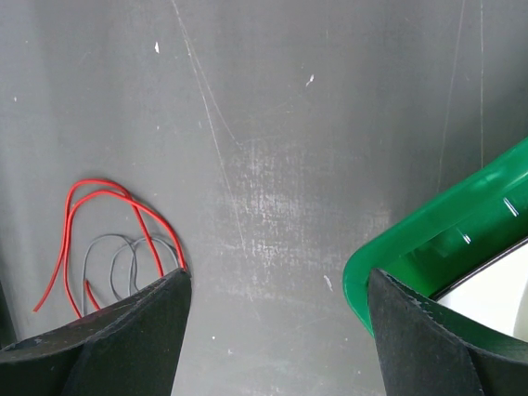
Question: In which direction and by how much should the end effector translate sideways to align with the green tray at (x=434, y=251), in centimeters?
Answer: About 7.8 centimeters right.

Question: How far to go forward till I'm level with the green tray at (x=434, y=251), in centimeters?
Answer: Estimated 2.7 centimeters.

